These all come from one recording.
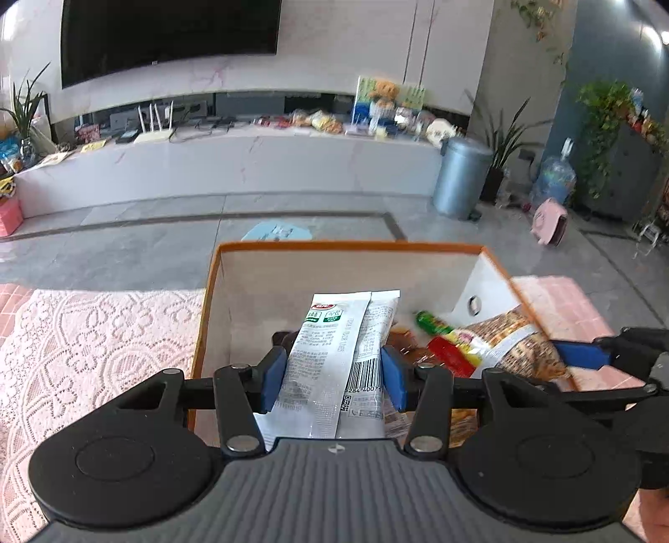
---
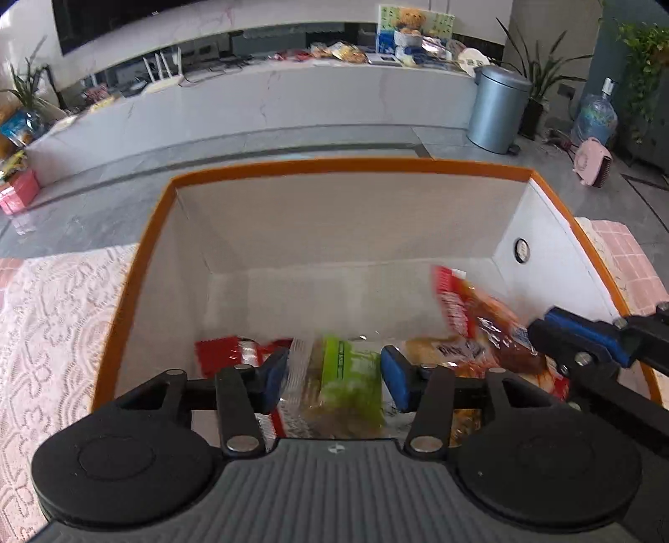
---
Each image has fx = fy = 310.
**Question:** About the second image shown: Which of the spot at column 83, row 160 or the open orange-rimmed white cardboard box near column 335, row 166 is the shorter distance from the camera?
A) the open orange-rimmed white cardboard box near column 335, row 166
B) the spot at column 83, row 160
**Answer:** A) the open orange-rimmed white cardboard box near column 335, row 166

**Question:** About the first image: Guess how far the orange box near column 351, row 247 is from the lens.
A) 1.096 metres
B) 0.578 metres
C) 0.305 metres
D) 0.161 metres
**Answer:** C) 0.305 metres

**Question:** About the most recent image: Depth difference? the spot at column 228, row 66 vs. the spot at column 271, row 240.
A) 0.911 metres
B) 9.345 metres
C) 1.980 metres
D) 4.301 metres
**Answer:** A) 0.911 metres

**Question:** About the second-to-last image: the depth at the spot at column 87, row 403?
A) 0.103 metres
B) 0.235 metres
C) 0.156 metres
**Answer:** B) 0.235 metres

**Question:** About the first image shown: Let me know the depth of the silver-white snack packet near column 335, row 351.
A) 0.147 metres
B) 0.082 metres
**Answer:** A) 0.147 metres

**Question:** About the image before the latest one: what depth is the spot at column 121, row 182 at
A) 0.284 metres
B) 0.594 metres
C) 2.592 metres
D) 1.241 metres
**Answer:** D) 1.241 metres

